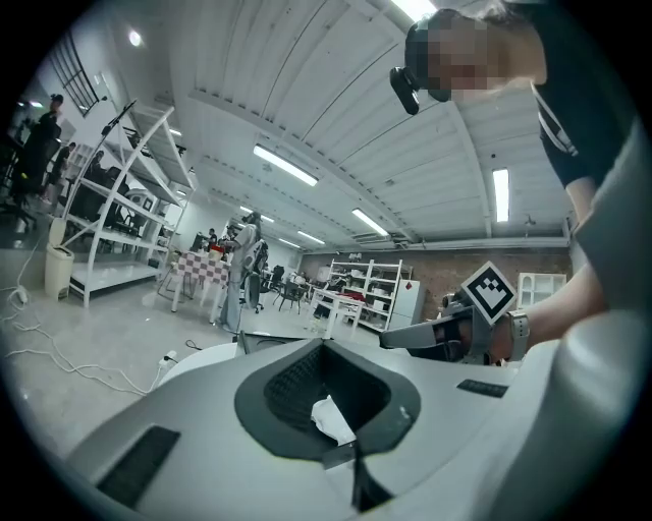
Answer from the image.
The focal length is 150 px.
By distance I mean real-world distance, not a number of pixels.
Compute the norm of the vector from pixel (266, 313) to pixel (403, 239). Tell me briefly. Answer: 422 cm or so.
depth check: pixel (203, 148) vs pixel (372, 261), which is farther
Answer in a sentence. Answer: That would be pixel (372, 261).
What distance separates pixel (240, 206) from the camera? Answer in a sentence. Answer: Its depth is about 486 cm.
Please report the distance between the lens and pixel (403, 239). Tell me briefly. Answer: Maybe 437 cm.
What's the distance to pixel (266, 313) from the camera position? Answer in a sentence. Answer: It's 296 cm away.
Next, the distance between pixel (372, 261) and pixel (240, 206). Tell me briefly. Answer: ~487 cm
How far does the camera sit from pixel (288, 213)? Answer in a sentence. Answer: That's 511 cm.
